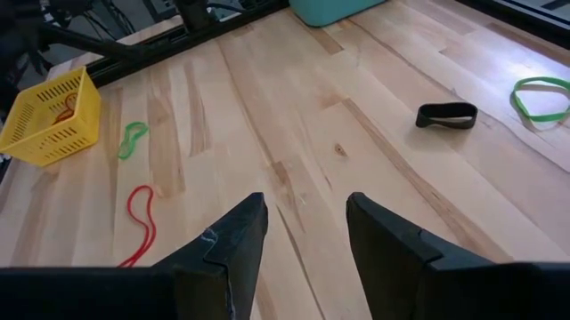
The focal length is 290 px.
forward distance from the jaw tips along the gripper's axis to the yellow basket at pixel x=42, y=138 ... 10.5 in
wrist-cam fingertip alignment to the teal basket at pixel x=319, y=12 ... Right 1.8 in; up 4.3 in
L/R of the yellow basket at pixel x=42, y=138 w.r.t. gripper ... Left
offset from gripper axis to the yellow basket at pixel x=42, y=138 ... Left 13.0 in; down 2.1 in
